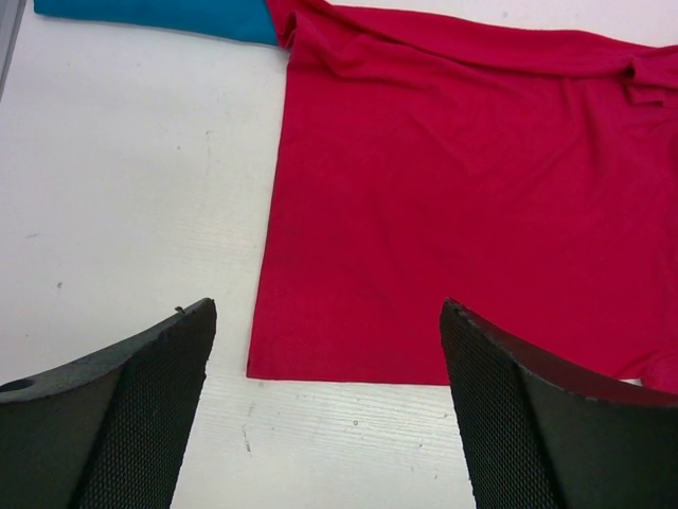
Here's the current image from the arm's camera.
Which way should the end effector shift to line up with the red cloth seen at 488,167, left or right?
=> Right
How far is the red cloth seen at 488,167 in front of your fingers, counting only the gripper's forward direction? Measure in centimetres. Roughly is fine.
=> 26 cm
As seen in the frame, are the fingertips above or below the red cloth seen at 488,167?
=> Below
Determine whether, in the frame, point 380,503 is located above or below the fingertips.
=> Below
